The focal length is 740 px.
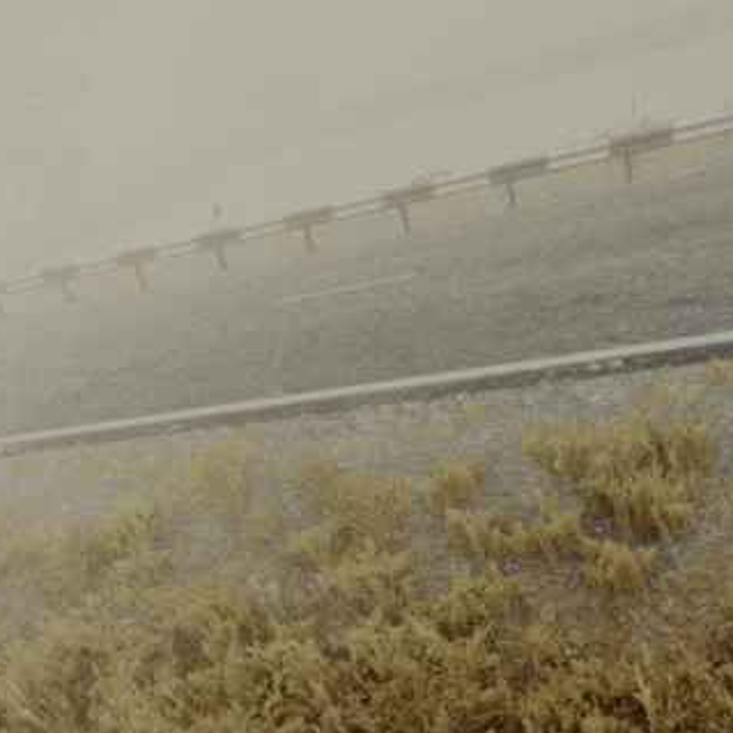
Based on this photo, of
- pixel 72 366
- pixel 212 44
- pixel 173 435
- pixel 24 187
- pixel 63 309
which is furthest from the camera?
pixel 212 44

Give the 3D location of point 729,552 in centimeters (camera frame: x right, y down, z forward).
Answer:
(231, 120, 463)

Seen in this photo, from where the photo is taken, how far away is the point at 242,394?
351 inches

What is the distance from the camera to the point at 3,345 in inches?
565

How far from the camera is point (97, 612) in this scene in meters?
5.58

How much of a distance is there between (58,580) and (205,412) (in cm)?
316

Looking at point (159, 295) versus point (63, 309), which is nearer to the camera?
point (159, 295)

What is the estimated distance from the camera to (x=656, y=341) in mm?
7470

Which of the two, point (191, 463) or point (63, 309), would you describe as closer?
point (191, 463)

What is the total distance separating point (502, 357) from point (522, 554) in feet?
10.7

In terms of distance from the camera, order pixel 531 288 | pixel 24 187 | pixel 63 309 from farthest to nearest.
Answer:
pixel 24 187 → pixel 63 309 → pixel 531 288

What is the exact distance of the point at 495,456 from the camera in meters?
6.46

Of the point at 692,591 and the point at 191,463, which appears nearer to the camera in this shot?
the point at 692,591

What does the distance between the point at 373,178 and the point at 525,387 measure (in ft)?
71.0

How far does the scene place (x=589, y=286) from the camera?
915cm

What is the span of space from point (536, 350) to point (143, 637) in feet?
16.1

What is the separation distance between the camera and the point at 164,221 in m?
30.7

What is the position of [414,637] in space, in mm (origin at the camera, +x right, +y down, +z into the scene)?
(297, 1653, 4260)

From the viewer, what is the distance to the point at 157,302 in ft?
47.5

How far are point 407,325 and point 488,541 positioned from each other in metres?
4.75

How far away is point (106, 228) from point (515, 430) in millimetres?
29535

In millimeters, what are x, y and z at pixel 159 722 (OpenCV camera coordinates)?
(-1259, 2157, 4096)

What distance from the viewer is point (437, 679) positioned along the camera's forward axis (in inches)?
150
